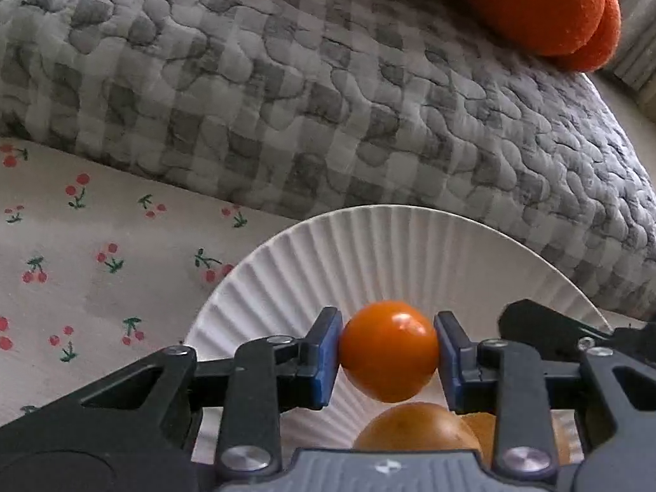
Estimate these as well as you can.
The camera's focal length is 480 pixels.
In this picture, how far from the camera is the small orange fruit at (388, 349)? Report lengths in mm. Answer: 126mm.
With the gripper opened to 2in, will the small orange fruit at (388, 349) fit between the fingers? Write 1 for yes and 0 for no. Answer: 1
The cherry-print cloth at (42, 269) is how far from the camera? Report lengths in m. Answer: 0.15m.
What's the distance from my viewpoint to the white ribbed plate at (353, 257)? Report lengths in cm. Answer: 19cm.
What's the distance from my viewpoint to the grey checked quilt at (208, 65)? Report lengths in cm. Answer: 19cm.
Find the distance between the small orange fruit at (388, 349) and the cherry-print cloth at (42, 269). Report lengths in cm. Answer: 14cm.
